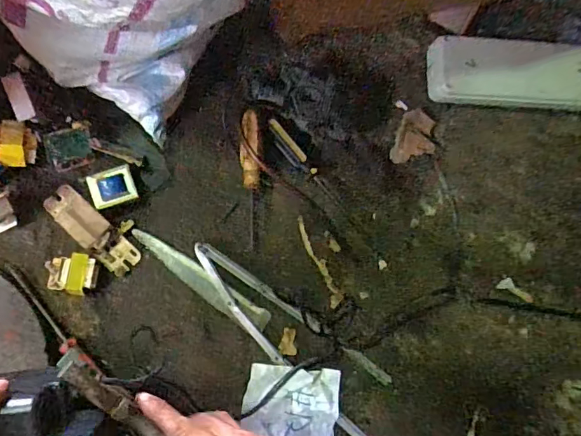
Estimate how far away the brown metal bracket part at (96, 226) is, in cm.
55.4
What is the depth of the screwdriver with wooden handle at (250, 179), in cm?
56.8
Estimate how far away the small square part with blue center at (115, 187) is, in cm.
54.9
